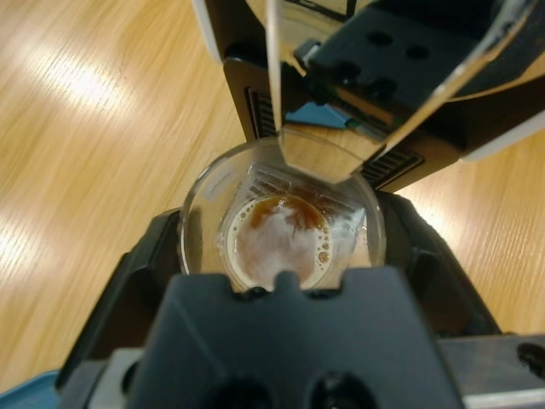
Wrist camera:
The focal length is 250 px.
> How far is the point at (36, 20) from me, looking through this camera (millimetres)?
219 millimetres
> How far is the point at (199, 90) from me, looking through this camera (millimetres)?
211 millimetres
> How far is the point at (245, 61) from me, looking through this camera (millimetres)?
78 millimetres
